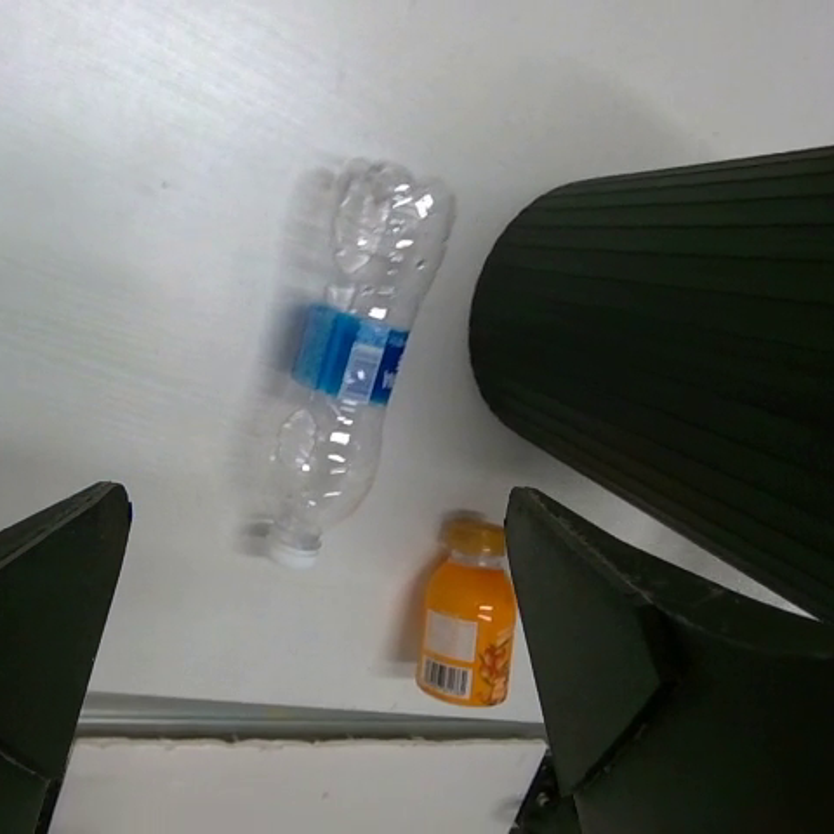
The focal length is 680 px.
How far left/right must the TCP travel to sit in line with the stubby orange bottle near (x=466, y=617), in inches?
Right 3.5in
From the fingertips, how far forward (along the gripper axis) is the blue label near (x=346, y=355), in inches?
6.6in
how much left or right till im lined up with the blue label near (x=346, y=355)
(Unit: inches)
Right 0.3in
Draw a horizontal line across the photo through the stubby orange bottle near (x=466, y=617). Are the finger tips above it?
Yes
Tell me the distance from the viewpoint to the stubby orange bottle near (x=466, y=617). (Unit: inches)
17.6in
